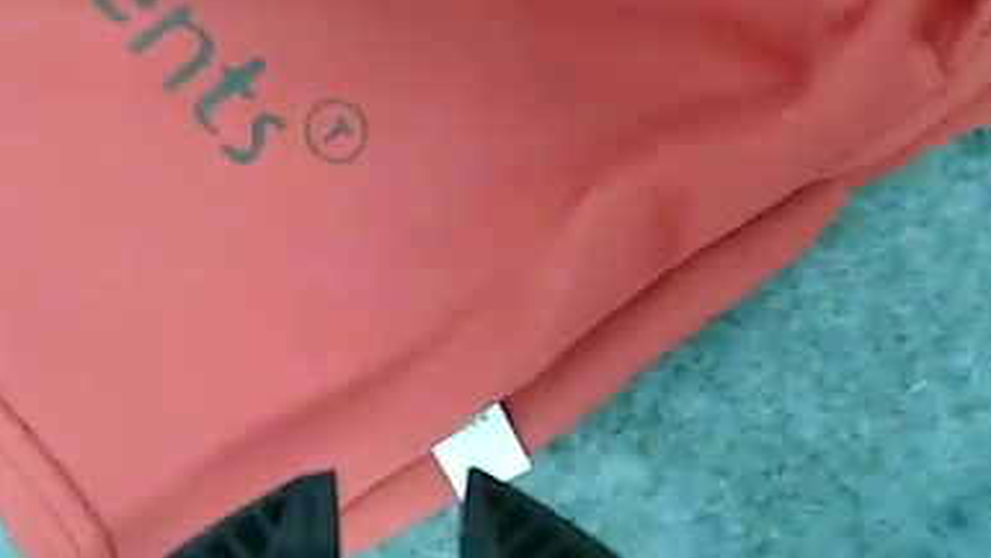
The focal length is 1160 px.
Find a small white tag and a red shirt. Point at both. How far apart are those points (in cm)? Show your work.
Small white tag: pixel (489, 445), depth ~ 22.0 cm
Red shirt: pixel (344, 71), depth ~ 21.8 cm
Gap across the image ~ 7.5 cm
Depth gap = 22.0 - 21.8 = 0.2 cm
Distance = sqrt(gap across the image**2 + depth gap**2) = sqrt(7.5**2 + 0.2**2) = 7.5 cm
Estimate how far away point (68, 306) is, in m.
0.23
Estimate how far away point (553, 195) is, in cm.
21.5
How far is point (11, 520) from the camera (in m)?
0.24
